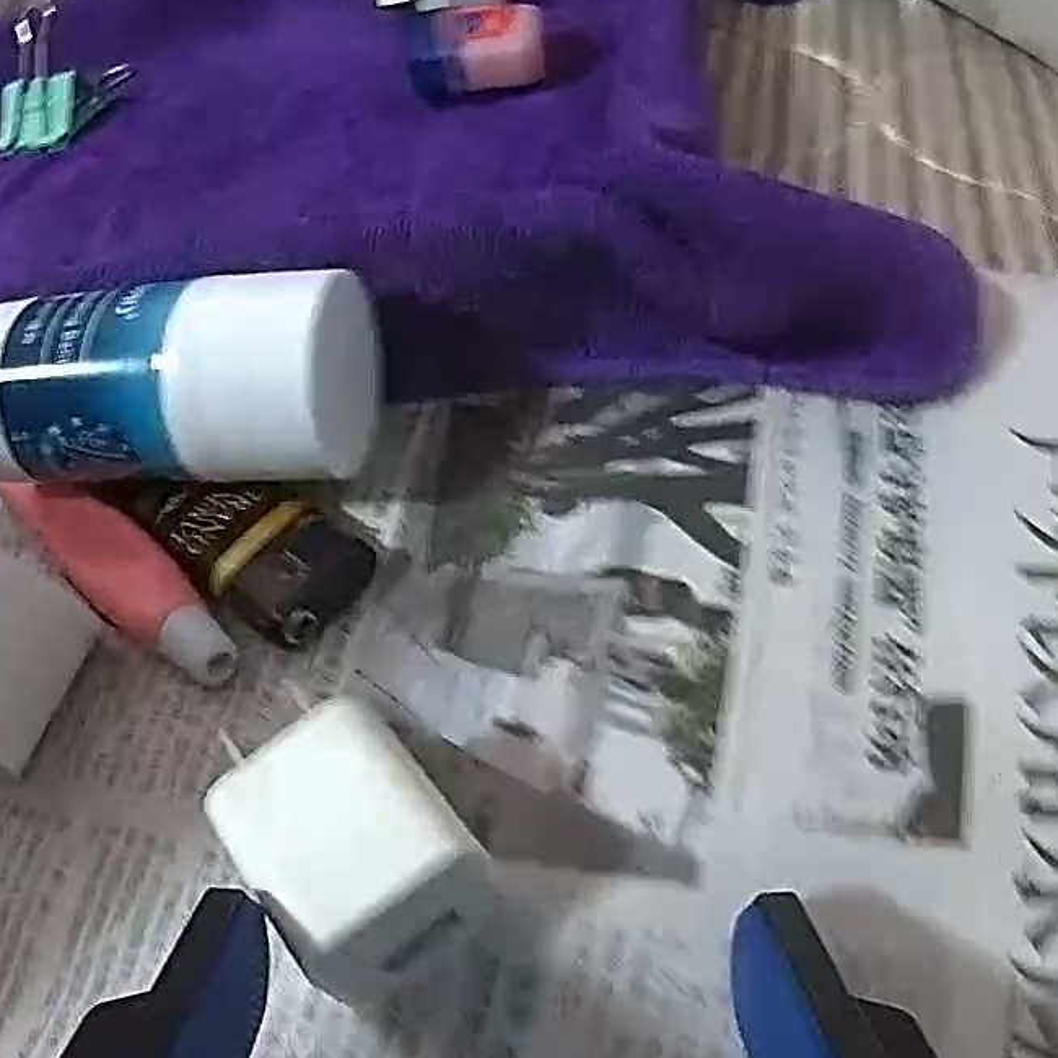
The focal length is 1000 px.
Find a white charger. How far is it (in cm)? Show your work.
Pixel: (350, 853)
Edges: (268, 740), (423, 950)
Apparent size = √((423 − 268)² + (950 − 740)²) = 261 px
Actual size ≈ 3.3 cm
Distance from the camera = focal length × actual size / apparent size = 1000 × 3.3 / 261 = 12.6 cm
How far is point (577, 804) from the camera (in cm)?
14.1
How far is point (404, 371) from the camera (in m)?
0.179
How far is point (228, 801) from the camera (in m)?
0.124
